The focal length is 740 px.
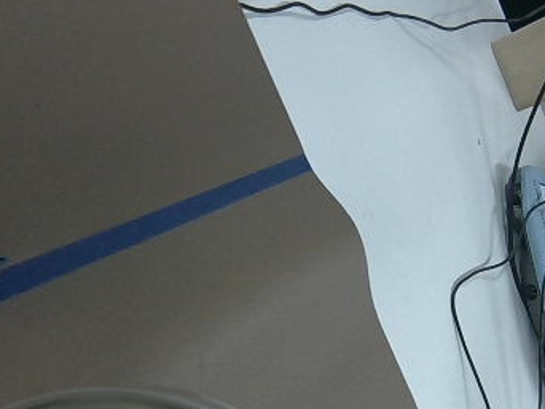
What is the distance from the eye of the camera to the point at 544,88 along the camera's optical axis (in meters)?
0.950

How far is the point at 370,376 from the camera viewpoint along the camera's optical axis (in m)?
0.341

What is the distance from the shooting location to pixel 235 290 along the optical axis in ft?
0.977

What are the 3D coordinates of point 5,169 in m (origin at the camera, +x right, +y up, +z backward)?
(-0.084, 0.011, -0.242)

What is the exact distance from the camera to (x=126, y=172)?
0.279 metres

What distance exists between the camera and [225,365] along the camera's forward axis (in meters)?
0.278

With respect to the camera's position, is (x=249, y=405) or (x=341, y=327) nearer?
(x=249, y=405)

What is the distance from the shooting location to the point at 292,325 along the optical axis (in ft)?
1.033

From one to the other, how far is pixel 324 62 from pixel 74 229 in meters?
0.430

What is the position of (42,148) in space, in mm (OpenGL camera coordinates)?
(-77, 18, -256)

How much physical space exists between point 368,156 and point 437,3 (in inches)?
11.34

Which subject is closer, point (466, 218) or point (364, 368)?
point (364, 368)

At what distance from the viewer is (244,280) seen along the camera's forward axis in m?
0.304

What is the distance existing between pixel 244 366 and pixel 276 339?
0.077ft

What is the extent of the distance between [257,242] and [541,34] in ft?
2.457

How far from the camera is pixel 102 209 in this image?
0.870 feet

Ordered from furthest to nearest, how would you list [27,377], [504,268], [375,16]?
[504,268] > [375,16] > [27,377]

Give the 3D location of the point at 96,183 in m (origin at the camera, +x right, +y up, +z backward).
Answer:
(-0.062, 0.007, -0.267)

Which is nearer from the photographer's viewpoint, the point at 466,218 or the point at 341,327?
the point at 341,327

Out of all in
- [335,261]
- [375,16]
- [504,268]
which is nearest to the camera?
[335,261]

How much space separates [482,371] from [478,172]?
9.26 inches

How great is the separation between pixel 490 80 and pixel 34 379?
0.823m

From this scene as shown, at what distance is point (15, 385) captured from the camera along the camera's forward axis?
21.4 cm
